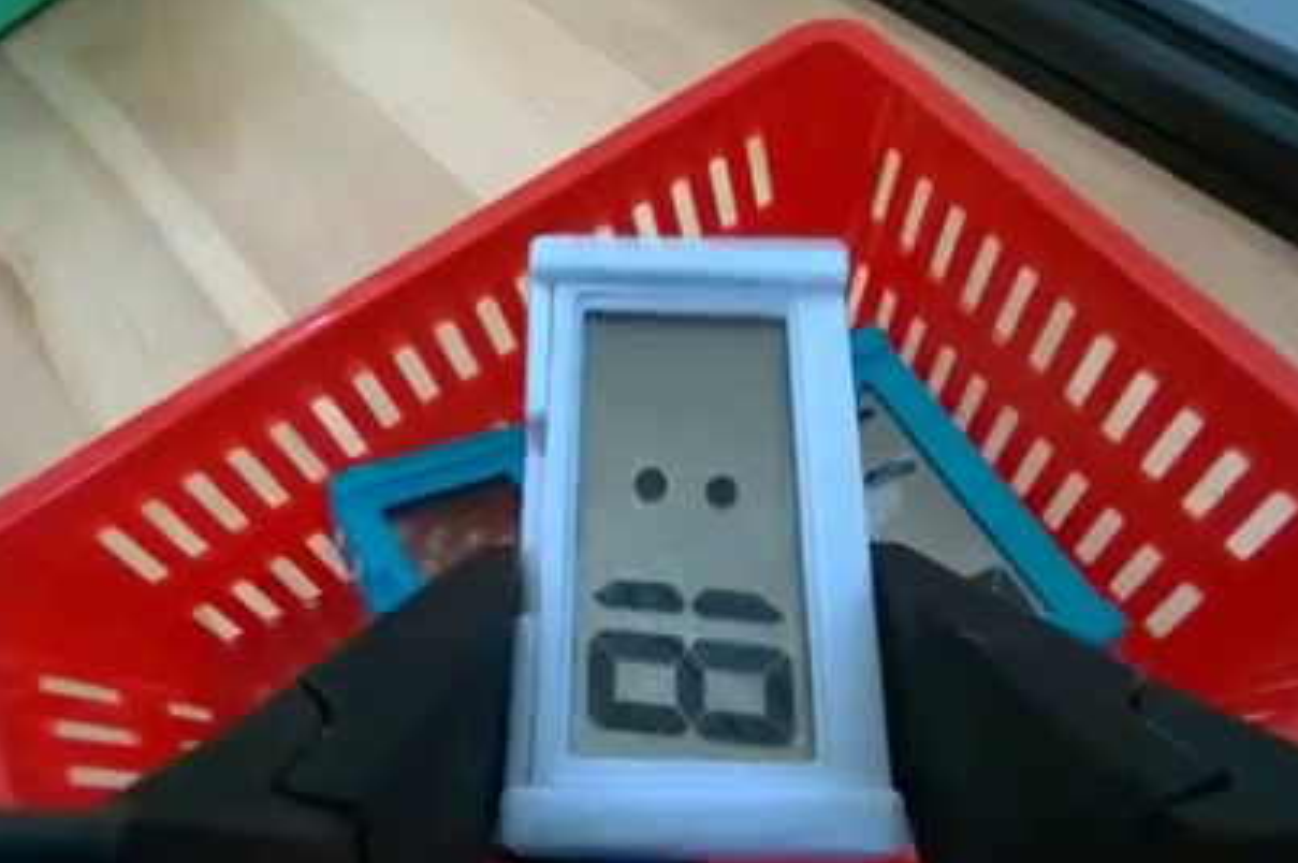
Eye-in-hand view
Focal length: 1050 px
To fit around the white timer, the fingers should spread 0.03 metres.
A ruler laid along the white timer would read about 0.06 metres.
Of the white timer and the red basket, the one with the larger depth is the red basket.
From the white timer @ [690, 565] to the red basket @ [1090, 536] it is 0.08 metres.
